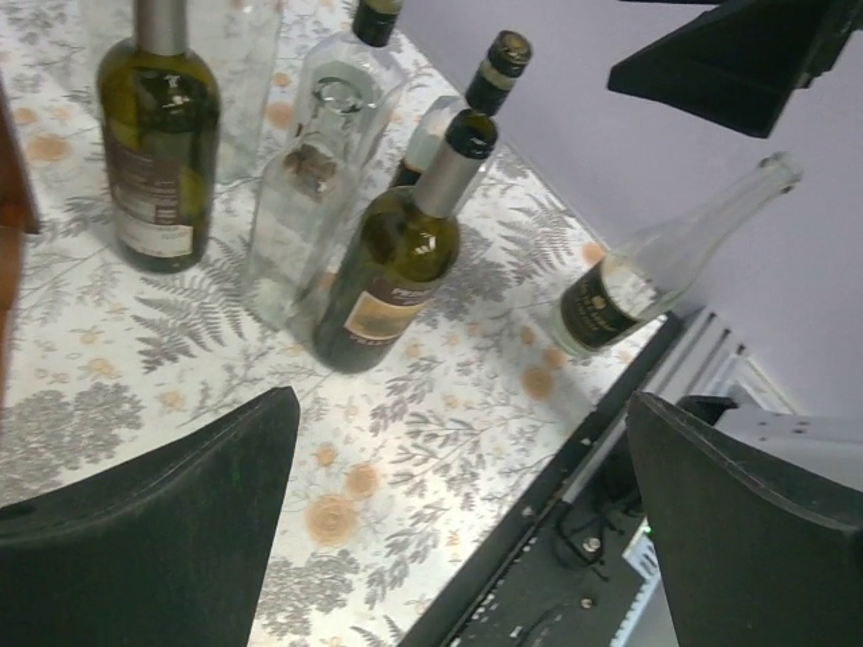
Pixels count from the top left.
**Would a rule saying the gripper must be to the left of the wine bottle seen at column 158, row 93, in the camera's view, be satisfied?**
No.

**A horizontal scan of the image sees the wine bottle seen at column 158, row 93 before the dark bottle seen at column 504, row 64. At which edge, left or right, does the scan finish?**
Right.

